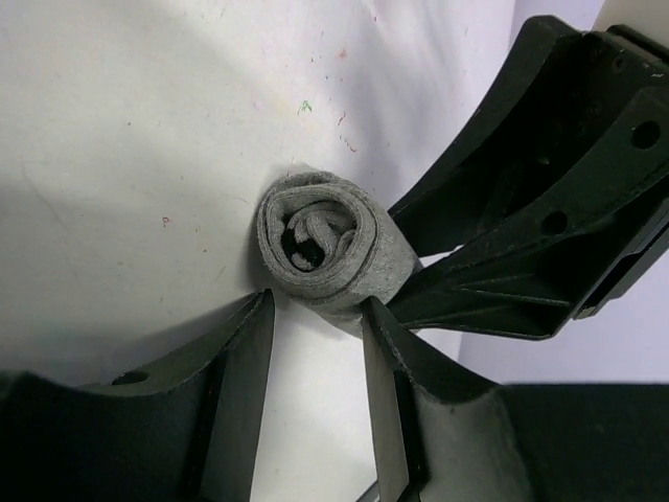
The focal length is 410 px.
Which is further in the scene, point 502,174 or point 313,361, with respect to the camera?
point 313,361

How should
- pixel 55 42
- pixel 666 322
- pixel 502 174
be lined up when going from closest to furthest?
pixel 55 42, pixel 502 174, pixel 666 322

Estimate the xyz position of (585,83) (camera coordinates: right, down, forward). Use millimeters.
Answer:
(88, -59, 140)

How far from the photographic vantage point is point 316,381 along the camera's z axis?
0.20 m

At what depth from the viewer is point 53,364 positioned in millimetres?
87

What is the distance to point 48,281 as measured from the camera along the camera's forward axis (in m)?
0.08

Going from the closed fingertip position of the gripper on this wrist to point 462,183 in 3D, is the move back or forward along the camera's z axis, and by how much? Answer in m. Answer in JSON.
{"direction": "forward", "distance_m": 0.021}

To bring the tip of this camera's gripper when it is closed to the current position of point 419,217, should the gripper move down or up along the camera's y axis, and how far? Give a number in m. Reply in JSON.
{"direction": "up", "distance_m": 0.033}

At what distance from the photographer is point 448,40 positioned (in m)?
0.33

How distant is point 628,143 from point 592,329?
56.1cm

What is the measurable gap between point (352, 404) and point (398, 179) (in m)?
0.15

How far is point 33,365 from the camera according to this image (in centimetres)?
8.4

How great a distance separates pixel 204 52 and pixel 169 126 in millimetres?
24

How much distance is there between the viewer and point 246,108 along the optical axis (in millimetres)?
130

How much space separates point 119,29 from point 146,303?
0.07 m

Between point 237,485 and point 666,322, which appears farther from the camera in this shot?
point 666,322

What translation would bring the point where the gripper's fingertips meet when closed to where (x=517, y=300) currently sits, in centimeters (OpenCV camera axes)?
(7.7, 0.0, 0.7)

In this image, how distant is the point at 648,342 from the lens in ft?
1.79

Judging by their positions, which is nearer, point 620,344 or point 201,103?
point 201,103

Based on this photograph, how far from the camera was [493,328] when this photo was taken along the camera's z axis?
0.558ft

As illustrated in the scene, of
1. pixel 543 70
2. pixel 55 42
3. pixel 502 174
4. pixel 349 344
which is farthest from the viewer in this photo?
pixel 349 344

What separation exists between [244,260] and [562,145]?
12.6 centimetres

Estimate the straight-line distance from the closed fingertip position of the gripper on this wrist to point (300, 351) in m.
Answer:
0.04

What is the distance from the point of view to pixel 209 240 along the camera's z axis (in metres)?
0.12

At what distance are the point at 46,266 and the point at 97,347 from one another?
0.02 meters

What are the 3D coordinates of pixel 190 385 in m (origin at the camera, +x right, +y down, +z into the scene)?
(-0.024, 0.022, 0.069)

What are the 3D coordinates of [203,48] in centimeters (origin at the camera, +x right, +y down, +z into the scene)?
(-3.5, -5.6, 11.1)
